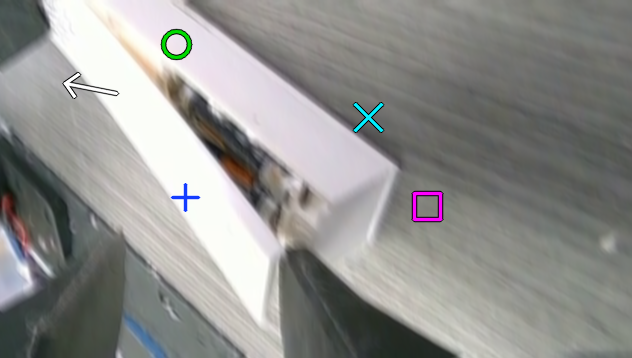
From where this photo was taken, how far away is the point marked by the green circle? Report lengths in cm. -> It's about 16.7 cm away.
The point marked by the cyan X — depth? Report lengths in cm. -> Its depth is about 15.2 cm.
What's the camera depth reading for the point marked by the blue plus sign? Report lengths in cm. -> Roughly 16.6 cm.
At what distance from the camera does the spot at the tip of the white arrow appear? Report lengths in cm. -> Its depth is about 28.1 cm.
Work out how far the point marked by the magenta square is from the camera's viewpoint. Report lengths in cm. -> 15.1 cm from the camera.
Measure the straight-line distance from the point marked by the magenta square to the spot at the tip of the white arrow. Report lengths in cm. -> Estimated: 19.5 cm.
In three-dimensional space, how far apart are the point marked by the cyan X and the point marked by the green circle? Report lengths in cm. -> It's about 5.4 cm.
